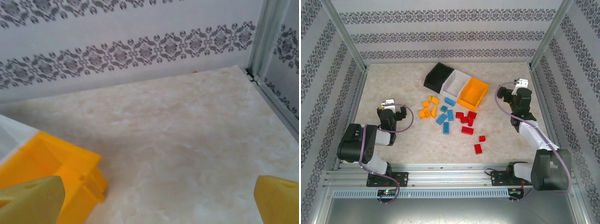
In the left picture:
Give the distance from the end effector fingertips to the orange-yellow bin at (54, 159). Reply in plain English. The straight-line distance between the gripper tips and the orange-yellow bin at (54, 159) is 28.3 centimetres.
